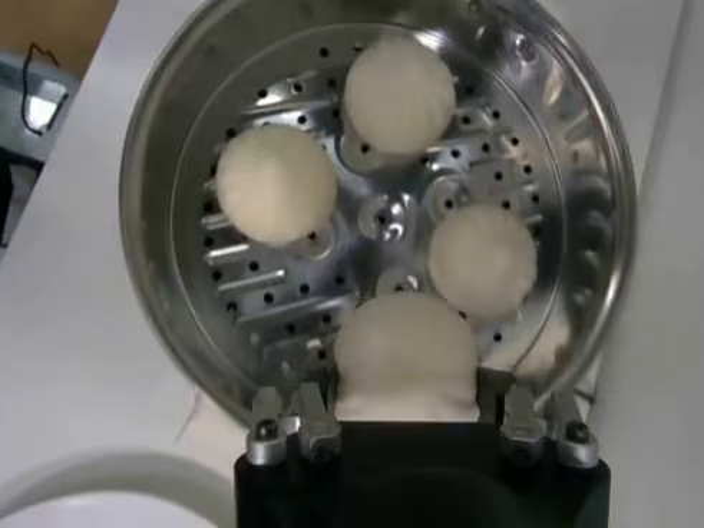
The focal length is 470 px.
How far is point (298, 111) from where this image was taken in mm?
331

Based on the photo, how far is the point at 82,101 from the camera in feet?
1.527

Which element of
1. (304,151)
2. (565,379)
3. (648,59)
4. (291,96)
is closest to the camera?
(565,379)

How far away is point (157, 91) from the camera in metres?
0.257

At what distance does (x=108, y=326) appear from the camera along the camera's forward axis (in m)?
0.444

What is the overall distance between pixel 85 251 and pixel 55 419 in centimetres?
15.1

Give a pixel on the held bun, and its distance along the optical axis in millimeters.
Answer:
(403,355), 229 millimeters

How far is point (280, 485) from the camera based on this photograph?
5.47 inches

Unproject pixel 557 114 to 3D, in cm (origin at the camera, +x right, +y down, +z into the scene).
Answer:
(13.9, -10.2, 30.9)

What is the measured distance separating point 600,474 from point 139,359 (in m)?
0.407

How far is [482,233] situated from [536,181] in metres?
0.084

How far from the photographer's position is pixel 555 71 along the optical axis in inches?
11.42

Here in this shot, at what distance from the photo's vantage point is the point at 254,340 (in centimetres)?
31.7

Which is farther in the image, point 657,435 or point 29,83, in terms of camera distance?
point 29,83

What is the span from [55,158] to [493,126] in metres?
0.399

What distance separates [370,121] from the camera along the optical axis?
1.005 ft

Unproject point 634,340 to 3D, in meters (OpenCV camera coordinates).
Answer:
(0.288, 0.078, 0.458)

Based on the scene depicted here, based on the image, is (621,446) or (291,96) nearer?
(291,96)
